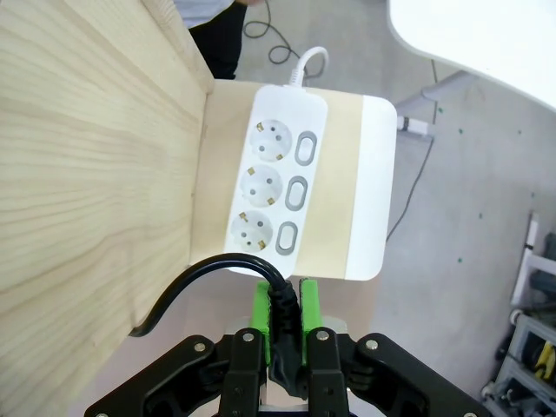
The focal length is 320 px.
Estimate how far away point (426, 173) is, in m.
1.303
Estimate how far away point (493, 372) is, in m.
1.415
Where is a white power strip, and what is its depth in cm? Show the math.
Location: (284, 135)
Edges: (239, 171), (312, 186)
Size in pixels = √((312 − 239)² + (186 − 171)²) = 75 px
True size ≈ 6.8 cm
Depth = focal length × true size ÷ size in pixels = 320 × 6.8 ÷ 75 = 29.0 cm
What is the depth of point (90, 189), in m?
0.117
